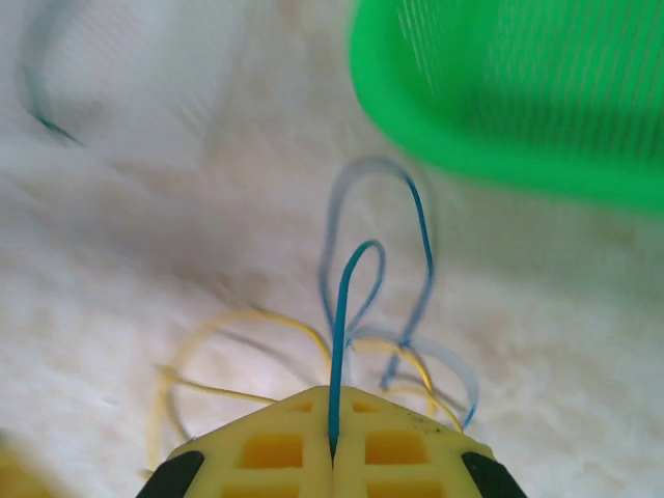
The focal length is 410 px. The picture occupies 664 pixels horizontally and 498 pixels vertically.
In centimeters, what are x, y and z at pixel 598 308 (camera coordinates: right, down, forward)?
(13.7, 2.9, 20.9)

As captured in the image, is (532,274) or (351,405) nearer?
(351,405)

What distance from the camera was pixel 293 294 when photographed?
260 mm

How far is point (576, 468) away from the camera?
19.9 cm

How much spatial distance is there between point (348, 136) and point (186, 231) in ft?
0.435

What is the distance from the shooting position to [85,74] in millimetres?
345

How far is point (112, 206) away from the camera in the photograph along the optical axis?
31.7cm

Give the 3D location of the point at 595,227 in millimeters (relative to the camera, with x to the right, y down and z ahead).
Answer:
(141, -14, 216)

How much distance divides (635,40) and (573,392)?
195mm

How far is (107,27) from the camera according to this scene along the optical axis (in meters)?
0.347

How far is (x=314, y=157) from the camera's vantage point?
10.75 inches

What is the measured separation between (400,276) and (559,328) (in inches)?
3.46

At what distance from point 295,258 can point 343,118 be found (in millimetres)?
99

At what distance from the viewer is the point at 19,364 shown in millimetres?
315

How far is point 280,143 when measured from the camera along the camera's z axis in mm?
283

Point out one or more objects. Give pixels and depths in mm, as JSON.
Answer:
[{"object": "green basket", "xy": [519, 93], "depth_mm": 237}]

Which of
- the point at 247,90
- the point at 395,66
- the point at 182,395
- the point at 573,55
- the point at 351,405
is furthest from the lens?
the point at 247,90
